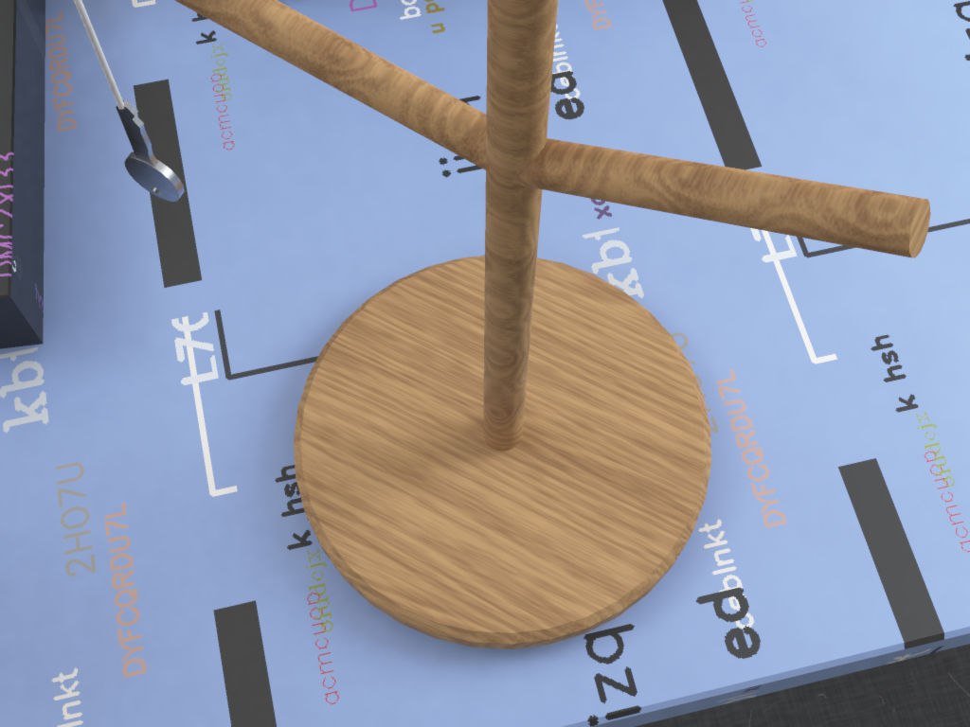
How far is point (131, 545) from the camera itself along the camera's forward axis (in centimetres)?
46.9

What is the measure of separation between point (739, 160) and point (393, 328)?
6.50 inches

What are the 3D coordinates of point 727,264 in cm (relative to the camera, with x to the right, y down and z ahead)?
(9.7, -4.0, 51.9)

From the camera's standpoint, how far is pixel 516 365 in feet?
1.330

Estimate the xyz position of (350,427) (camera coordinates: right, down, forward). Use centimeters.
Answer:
(-4.9, 2.3, 47.4)

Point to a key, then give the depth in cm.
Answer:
[146,161], 42.5 cm

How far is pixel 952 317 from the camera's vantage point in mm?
510

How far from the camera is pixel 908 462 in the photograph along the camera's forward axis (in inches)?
19.05

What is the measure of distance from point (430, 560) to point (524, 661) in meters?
0.048

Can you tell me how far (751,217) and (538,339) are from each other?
218 millimetres

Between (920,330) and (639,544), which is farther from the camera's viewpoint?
(920,330)

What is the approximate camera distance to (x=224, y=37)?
22.28 inches

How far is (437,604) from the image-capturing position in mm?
446

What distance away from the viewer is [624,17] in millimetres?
572

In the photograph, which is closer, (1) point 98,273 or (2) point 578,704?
(2) point 578,704

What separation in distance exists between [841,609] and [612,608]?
8.4 centimetres

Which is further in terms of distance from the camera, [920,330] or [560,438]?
[920,330]

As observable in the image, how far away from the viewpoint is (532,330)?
49.1cm
